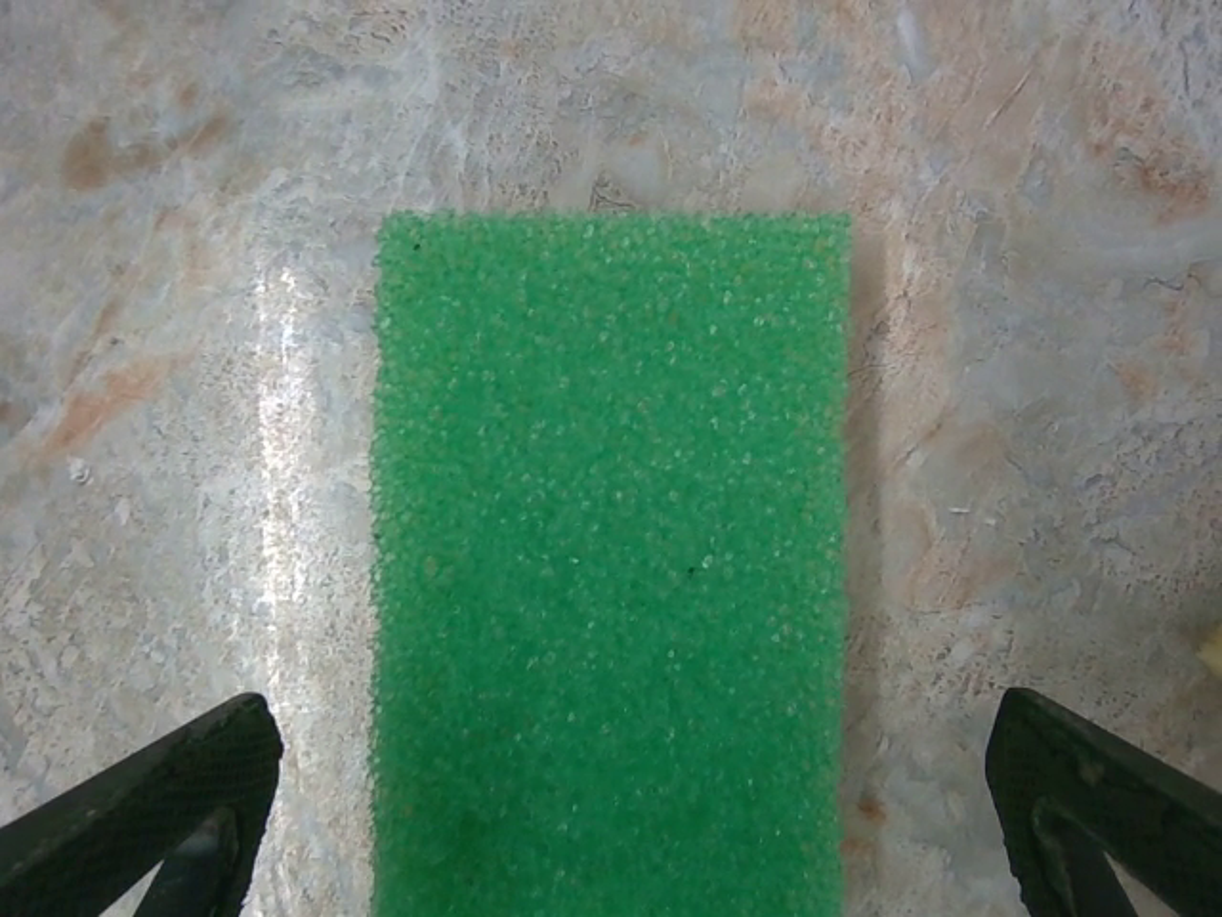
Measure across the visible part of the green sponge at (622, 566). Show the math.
Actual size ≈ 7.7 cm
Endpoints: (377, 566), (842, 566)
Apparent size = 842 − 377 = 465 px
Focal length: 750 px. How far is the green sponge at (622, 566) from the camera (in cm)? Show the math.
Depth = focal length × actual size ÷ apparent size = 750 × 7.7 ÷ 465 = 12.4 cm
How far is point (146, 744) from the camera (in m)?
0.125
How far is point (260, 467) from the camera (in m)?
0.126
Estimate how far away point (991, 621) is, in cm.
12.4
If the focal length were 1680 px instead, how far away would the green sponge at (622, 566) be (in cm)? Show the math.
Depth = focal length × actual size ÷ apparent size = 1680 × 7.7 ÷ 465 = 27.8 cm
